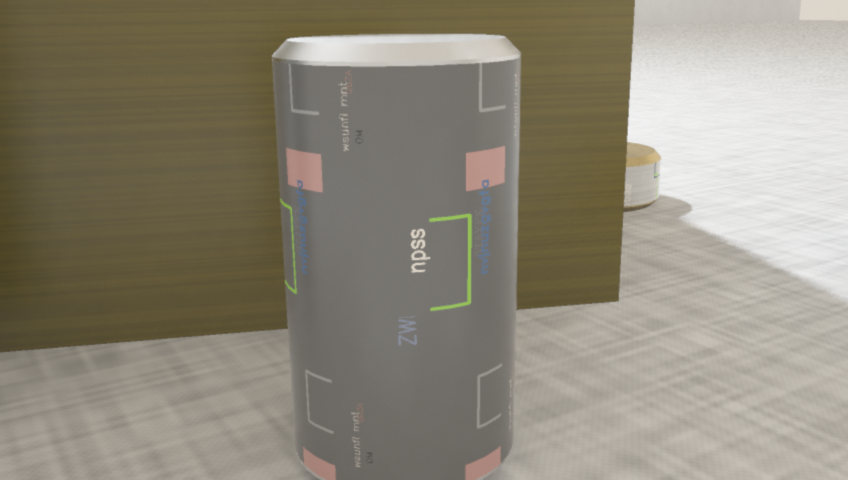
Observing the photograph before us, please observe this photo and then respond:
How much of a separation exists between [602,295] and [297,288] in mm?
192

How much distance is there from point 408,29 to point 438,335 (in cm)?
15.8

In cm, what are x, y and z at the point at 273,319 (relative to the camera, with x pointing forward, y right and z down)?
(35.1, -6.3, 3.3)

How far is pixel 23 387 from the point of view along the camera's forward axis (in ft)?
0.990

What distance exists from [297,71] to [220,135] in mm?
132

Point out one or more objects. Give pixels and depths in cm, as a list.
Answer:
- can (400, 251): 20.6 cm

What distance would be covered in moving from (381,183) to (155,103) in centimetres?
15.4

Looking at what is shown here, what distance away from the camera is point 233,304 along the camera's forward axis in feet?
1.134

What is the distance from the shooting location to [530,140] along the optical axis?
35.2 centimetres

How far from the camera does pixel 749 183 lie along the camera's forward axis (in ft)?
2.029

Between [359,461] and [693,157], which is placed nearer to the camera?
[359,461]

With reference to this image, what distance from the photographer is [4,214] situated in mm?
319

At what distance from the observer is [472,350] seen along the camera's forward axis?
0.721ft

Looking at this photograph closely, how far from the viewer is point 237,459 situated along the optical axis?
0.252 meters

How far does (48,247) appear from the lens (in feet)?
1.068

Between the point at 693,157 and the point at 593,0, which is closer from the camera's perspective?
the point at 593,0

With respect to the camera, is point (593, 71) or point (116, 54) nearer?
point (116, 54)

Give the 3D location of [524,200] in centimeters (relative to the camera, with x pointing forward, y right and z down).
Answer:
(35.9, 4.3, -1.7)
